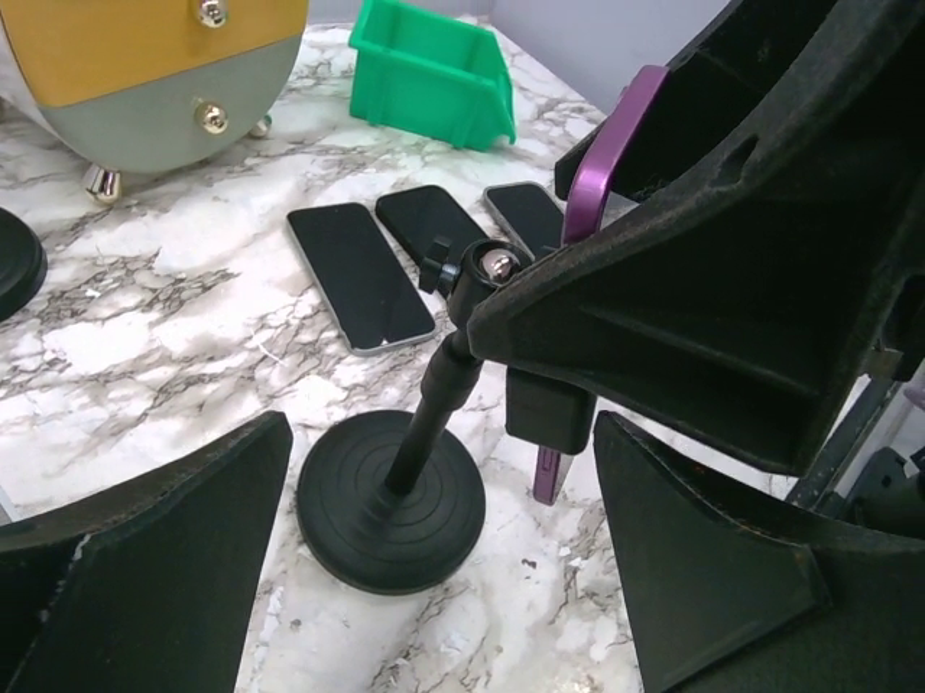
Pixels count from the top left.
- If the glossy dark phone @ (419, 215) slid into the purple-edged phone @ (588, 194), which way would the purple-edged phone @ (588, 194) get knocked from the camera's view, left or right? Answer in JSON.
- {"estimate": "right"}
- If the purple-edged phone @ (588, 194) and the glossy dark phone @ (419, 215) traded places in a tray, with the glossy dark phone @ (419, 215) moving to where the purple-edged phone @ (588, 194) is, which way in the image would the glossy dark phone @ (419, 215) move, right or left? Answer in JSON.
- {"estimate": "right"}
